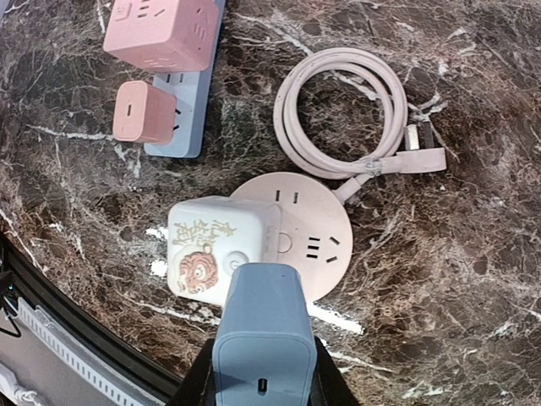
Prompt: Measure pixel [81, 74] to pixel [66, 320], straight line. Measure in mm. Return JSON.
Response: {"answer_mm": 316}

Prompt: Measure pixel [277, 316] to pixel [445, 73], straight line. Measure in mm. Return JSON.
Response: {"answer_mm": 233}

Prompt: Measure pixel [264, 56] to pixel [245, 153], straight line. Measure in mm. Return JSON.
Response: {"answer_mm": 85}

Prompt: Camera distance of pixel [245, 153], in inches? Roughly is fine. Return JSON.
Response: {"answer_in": 9}

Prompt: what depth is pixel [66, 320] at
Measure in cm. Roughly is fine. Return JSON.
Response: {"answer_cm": 31}

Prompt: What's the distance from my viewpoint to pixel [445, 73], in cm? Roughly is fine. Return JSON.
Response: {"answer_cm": 19}

